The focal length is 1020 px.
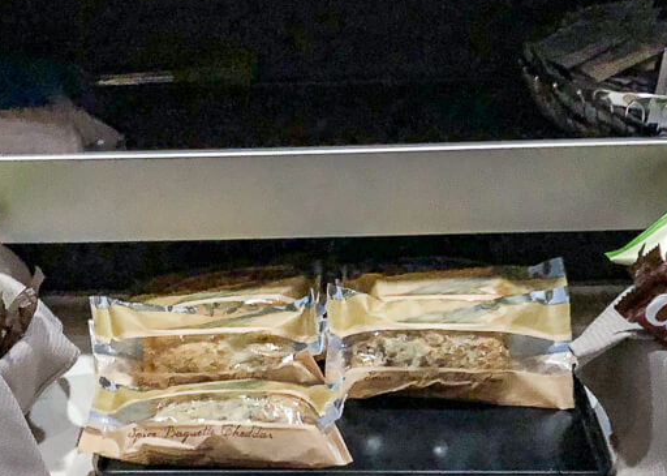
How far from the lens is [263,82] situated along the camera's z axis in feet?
3.51

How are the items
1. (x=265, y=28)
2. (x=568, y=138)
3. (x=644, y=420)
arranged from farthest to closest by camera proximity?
1. (x=265, y=28)
2. (x=568, y=138)
3. (x=644, y=420)

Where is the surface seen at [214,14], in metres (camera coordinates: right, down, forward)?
(-0.12, -0.23, 1.05)

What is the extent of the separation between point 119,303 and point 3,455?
0.20 m

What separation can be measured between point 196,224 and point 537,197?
0.90 feet

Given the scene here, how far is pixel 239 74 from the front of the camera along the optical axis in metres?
1.04

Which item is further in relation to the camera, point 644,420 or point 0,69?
point 0,69

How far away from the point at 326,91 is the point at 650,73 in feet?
1.07

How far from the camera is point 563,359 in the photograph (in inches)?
32.2

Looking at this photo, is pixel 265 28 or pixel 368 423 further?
pixel 265 28

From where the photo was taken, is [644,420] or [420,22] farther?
[420,22]

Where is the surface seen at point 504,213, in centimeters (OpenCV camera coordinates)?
(14, -2, 83)

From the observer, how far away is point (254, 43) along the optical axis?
1066 millimetres

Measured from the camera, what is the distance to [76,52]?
107 cm

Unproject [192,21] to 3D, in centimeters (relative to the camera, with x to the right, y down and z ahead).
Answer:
(-14, -22, 105)

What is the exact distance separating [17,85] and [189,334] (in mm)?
293

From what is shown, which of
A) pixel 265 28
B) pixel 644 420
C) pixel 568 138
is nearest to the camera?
pixel 644 420

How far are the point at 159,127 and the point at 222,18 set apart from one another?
5.9 inches

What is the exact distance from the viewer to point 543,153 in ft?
2.64

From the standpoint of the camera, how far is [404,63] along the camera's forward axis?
42.2 inches

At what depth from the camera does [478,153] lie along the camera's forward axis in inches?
31.7

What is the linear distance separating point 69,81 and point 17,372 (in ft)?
1.15

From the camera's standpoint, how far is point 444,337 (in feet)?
2.69
